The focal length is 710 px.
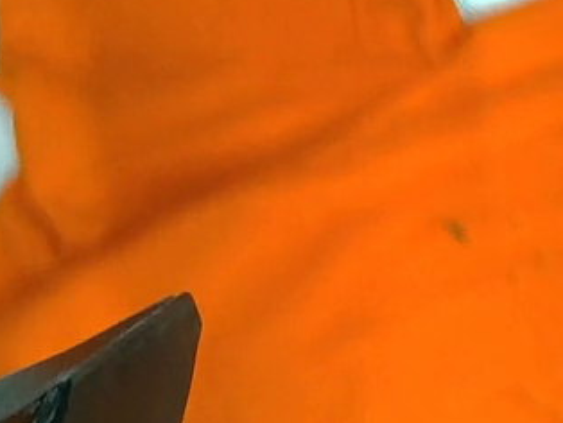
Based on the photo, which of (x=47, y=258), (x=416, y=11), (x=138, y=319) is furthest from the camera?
(x=416, y=11)

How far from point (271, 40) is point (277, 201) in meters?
0.064

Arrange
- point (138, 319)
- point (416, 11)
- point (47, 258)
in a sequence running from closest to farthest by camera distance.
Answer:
point (138, 319) < point (47, 258) < point (416, 11)

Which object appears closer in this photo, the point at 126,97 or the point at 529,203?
the point at 126,97

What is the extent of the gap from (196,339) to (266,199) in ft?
0.443

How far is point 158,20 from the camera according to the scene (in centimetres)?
27.3

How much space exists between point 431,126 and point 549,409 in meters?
0.150

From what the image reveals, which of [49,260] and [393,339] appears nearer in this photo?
[49,260]

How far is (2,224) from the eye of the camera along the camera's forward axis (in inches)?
10.49

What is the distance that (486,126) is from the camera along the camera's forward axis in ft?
0.997

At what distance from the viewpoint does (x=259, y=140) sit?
28.3 centimetres

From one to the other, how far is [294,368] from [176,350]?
6.17 inches

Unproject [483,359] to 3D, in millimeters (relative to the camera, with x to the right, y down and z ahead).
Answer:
(93, 68, 313)

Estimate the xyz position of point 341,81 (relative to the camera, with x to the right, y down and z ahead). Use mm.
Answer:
(25, -53, 289)

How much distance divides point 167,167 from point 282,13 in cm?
7.6

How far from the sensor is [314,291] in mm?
289

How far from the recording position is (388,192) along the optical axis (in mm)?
294

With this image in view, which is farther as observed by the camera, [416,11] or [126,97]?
[416,11]

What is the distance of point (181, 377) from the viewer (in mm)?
142

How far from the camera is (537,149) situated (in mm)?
311

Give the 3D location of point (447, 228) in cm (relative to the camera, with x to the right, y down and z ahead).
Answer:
(7.3, 0.7, 30.2)

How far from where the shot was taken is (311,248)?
28.8 centimetres

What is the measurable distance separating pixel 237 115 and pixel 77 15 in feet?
0.216
